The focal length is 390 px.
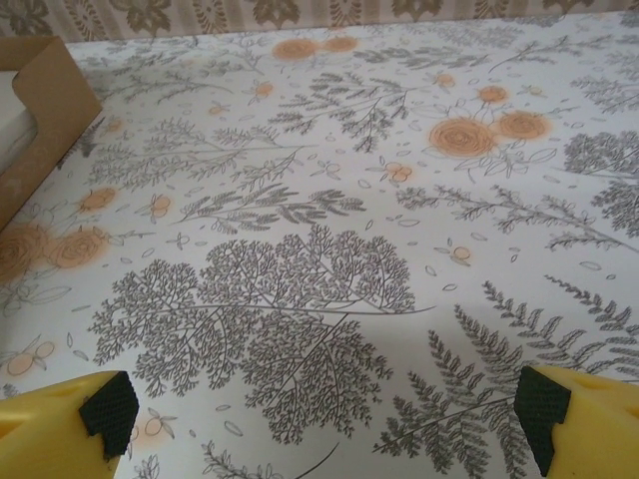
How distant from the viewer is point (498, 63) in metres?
0.302

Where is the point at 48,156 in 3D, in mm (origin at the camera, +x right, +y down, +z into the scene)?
(-187, -57, 263)

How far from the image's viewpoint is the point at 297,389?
0.161 meters

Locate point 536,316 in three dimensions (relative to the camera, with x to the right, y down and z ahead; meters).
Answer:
(0.095, 0.034, 0.171)

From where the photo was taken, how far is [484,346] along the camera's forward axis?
165 mm

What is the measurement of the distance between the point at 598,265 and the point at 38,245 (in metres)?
0.301

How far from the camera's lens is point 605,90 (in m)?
0.268

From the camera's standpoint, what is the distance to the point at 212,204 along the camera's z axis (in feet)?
0.768

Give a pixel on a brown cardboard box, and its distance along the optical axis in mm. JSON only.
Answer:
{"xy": [50, 100], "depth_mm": 262}

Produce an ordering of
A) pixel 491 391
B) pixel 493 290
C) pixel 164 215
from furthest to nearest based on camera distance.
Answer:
pixel 164 215 → pixel 493 290 → pixel 491 391

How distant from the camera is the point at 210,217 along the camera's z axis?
22.8 cm

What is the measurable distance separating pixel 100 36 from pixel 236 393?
1.441 feet

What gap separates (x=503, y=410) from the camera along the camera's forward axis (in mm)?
149

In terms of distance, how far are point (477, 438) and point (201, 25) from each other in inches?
17.70

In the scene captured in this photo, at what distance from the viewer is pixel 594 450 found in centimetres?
7.0

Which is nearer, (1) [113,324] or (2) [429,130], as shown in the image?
(1) [113,324]

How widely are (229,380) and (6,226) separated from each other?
0.185 meters

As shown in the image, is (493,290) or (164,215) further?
(164,215)
